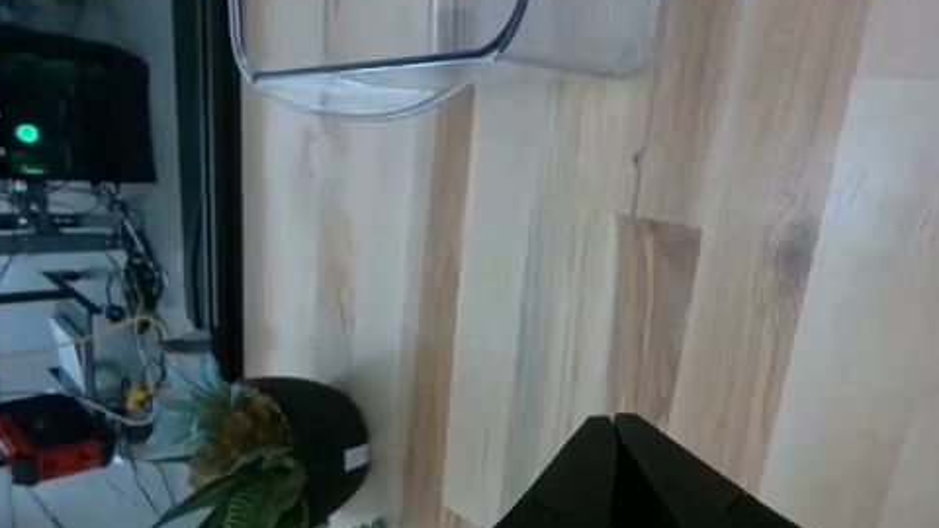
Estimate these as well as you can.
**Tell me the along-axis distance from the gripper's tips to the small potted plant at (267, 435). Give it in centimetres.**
20.7cm

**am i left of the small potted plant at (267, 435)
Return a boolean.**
false

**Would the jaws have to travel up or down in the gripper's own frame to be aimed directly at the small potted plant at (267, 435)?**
down

